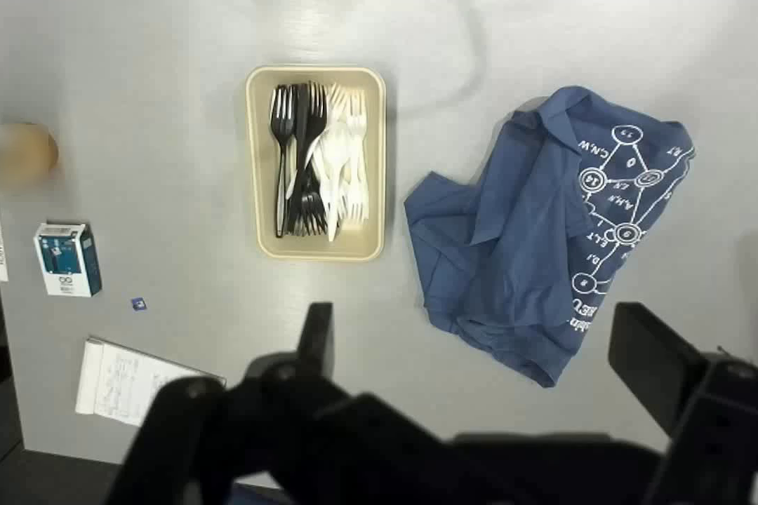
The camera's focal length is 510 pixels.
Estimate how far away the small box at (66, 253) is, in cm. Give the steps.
True span ≈ 10.4 cm
Edge pixels: (60, 222), (75, 297)
Apparent span = √((75 − 60)² + (297 − 222)²) = 76 px
Distance = focal length × true span ÷ apparent span = 510 × 10.4 ÷ 76 = 69.8 cm
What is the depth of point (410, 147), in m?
0.615
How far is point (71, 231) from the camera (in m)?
0.670
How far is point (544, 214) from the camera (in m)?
0.585
